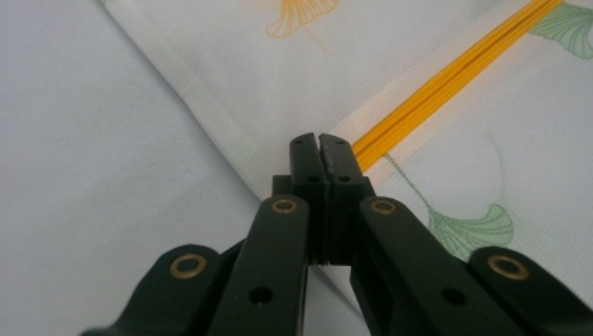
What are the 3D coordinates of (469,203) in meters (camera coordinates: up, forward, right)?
(-0.015, 0.126, 0.072)

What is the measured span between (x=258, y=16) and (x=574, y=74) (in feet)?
0.53

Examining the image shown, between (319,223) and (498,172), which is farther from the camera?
(498,172)

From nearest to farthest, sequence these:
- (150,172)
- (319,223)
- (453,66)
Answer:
(319,223) → (150,172) → (453,66)

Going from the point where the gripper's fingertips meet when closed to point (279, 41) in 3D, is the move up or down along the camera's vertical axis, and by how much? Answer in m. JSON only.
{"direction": "up", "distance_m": 0.061}

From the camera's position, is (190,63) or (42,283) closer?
(42,283)

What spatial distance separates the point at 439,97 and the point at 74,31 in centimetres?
16.6

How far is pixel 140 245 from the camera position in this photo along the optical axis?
10.7 centimetres

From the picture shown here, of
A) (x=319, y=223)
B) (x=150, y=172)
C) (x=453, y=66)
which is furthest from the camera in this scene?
(x=453, y=66)

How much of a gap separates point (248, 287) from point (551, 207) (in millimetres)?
142

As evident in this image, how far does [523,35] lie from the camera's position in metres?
0.16

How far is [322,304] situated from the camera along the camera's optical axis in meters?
0.10

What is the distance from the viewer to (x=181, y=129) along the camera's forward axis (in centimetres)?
12.2

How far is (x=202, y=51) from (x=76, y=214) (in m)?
0.08

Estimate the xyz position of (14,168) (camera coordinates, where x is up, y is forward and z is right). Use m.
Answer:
(0.000, 0.110, -0.103)

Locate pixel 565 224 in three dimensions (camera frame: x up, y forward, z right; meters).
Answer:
(-0.024, 0.129, 0.115)

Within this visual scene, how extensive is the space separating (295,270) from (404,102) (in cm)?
10.9

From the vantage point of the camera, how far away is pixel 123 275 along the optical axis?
0.338 ft

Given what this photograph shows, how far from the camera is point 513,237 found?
124 mm

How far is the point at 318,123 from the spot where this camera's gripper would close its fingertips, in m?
0.03

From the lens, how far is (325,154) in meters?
0.10

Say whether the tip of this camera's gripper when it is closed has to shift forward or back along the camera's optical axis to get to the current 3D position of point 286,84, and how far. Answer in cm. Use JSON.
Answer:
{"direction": "forward", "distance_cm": 2.3}

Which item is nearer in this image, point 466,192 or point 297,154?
point 297,154

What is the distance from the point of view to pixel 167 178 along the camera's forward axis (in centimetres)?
11.6

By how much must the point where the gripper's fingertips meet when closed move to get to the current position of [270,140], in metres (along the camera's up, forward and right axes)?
(0.013, 0.014, -0.021)

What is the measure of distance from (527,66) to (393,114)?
8.0 centimetres

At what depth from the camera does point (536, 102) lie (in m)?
0.15
